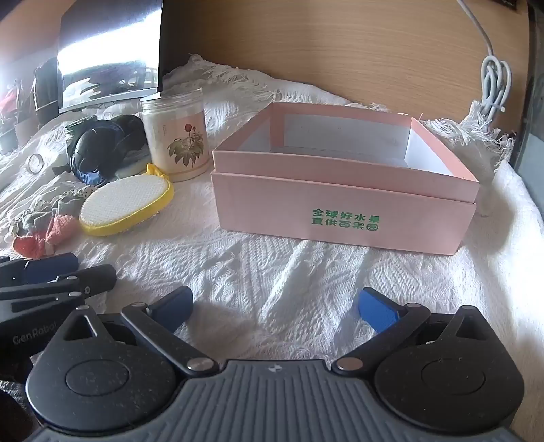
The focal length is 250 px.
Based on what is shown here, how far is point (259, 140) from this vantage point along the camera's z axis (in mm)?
279

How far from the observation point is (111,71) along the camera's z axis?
0.399 m

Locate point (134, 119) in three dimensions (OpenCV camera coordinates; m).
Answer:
(-0.219, -0.174, 0.328)

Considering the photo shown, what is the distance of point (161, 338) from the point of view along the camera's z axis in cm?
6.4

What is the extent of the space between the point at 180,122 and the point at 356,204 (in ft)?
0.651

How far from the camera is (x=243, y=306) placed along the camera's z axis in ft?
0.488

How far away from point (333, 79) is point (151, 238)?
0.347 metres

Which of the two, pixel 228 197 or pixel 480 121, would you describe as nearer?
pixel 228 197

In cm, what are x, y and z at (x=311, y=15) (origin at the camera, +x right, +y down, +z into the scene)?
(5.8, -34.0, 29.3)

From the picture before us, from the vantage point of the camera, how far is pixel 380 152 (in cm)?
32.1

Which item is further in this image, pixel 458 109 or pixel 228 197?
pixel 458 109

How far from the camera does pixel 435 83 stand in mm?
261

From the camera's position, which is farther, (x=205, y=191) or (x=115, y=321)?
(x=205, y=191)

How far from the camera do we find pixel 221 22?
0.362 m

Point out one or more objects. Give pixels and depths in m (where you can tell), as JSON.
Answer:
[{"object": "socks", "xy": [44, 235]}, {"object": "pink box", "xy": [306, 197], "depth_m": 0.172}]

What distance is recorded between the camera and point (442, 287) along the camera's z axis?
0.494 feet

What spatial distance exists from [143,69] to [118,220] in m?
0.337

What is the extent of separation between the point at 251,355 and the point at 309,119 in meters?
0.292
